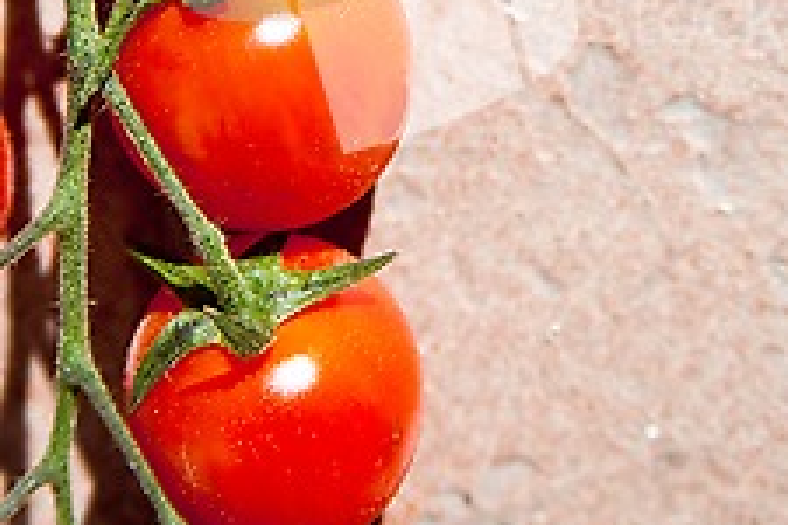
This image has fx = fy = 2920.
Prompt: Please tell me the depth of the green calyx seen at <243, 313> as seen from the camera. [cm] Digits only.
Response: 23.8

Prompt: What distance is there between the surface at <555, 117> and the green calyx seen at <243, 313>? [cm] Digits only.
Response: 4.2

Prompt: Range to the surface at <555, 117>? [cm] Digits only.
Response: 26.8

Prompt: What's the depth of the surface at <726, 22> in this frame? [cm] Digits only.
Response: 26.7

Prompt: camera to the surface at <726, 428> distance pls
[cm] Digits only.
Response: 26.8

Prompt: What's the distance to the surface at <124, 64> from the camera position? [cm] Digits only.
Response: 24.1

